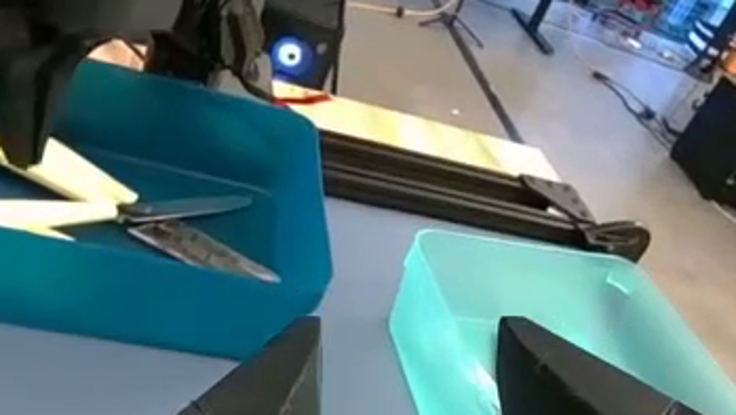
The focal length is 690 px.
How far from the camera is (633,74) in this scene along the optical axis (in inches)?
177.42

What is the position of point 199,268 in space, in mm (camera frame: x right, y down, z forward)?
(-81, 29, 328)

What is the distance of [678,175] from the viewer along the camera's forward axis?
342.3cm

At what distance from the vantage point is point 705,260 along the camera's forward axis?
2754 millimetres

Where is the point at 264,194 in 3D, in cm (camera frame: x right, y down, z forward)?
(-7.6, -0.9, 50.7)

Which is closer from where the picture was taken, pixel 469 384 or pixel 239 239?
pixel 469 384

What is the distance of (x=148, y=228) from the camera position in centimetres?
42.9

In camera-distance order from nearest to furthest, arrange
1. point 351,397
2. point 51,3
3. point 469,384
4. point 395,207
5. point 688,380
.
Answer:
point 51,3
point 469,384
point 351,397
point 688,380
point 395,207

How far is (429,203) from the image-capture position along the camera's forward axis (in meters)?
0.574

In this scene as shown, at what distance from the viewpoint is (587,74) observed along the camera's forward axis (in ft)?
14.194

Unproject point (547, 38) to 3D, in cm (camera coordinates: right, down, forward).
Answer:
(118.2, -111.1, 462.6)

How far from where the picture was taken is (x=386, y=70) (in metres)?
3.252

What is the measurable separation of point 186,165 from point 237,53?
88 mm

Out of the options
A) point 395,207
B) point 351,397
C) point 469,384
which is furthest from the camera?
point 395,207

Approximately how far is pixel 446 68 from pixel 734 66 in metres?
1.862

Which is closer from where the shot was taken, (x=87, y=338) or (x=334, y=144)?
(x=87, y=338)

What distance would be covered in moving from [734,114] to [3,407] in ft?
11.697

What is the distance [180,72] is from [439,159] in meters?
0.258

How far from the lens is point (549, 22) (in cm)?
489.9

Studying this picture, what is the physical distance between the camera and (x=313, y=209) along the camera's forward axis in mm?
425

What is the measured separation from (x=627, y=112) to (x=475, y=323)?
12.634 feet

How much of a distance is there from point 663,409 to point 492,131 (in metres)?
3.062

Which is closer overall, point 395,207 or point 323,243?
point 323,243
